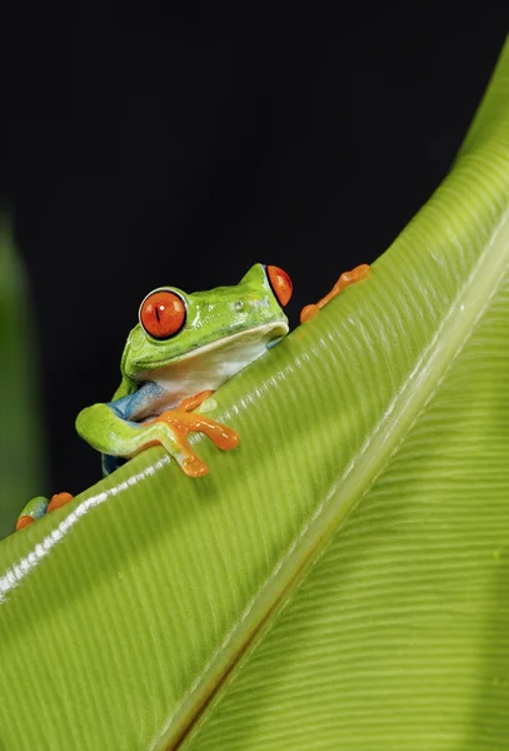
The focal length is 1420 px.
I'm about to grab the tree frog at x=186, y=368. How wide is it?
Approximately 0.9 inches.

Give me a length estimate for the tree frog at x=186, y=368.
Approximately 2.3 inches.

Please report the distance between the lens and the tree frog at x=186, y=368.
Approximately 7.5 inches.

